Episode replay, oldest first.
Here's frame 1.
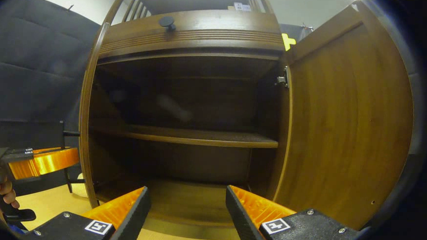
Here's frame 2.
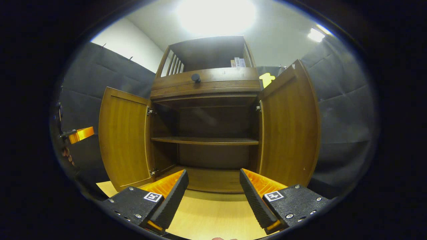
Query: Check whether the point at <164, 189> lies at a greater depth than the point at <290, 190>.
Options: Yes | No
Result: Yes
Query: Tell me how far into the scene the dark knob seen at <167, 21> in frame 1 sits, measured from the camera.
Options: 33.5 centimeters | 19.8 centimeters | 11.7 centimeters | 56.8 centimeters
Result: 19.8 centimeters
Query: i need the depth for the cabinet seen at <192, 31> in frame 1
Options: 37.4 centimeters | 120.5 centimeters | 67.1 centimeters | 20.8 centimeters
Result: 20.8 centimeters
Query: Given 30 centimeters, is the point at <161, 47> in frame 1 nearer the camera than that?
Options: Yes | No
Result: Yes
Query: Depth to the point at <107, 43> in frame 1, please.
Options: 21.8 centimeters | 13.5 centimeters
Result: 21.8 centimeters
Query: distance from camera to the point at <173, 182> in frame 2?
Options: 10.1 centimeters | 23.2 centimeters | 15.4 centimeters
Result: 10.1 centimeters
